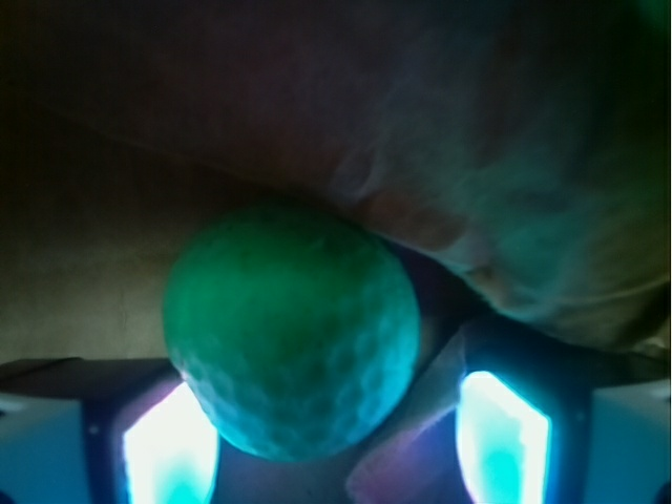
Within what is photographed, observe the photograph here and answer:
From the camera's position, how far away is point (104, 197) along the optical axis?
0.263ft

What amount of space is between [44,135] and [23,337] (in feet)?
0.161

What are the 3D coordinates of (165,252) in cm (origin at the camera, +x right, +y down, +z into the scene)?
(-3.7, -0.1, 8.3)

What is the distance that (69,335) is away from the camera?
0.080 m

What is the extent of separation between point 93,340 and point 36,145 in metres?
0.048

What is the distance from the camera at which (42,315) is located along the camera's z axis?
0.264 feet

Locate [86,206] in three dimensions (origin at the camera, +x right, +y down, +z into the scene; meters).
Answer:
(-0.055, -0.012, 0.080)

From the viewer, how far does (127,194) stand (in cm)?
8.1

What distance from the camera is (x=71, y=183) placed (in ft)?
0.258

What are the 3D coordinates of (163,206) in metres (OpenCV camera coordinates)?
(-0.037, -0.012, 0.081)

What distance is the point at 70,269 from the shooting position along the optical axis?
8.1cm

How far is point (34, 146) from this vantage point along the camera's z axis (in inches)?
2.99

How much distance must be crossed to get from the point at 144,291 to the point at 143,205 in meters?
0.021

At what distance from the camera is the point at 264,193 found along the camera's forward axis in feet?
0.262

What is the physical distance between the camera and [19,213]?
0.077 meters
